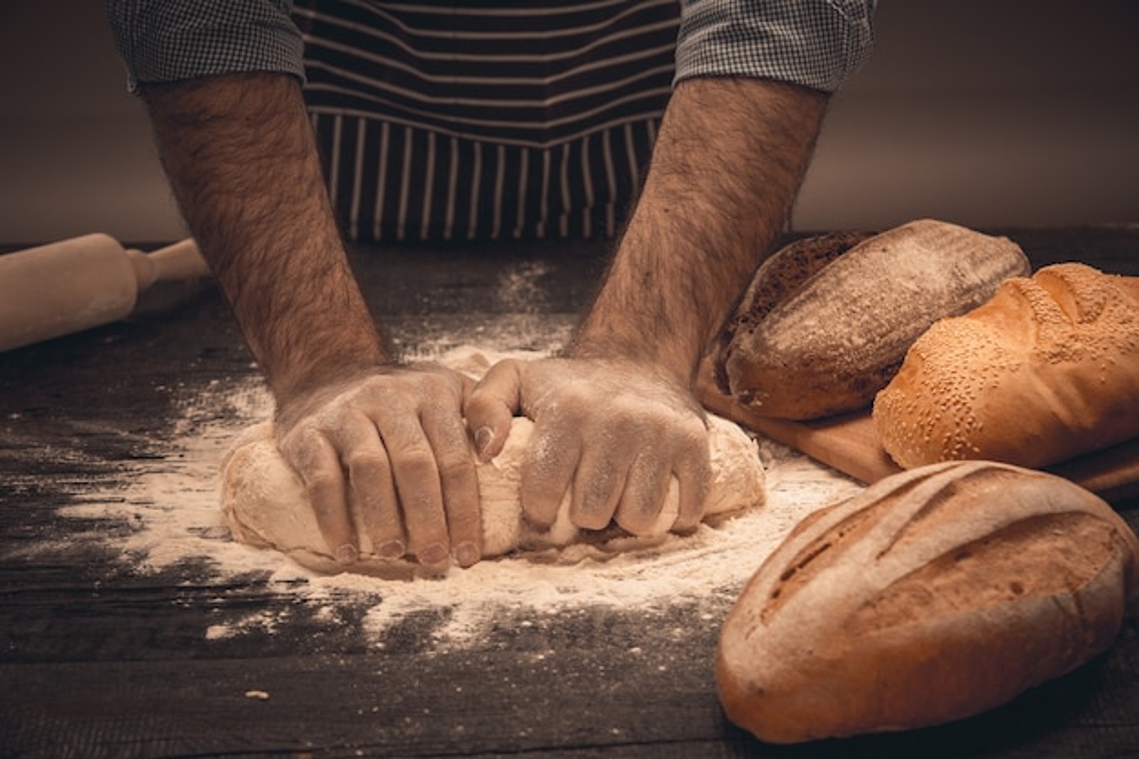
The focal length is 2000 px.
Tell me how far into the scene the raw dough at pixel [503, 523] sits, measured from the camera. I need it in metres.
1.2 m

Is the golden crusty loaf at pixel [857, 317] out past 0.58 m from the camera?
yes

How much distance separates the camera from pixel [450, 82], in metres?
1.7 m

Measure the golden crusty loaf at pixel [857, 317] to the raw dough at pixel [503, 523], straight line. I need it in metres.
0.3 m

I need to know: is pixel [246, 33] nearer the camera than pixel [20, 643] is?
no

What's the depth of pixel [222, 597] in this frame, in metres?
1.1 m

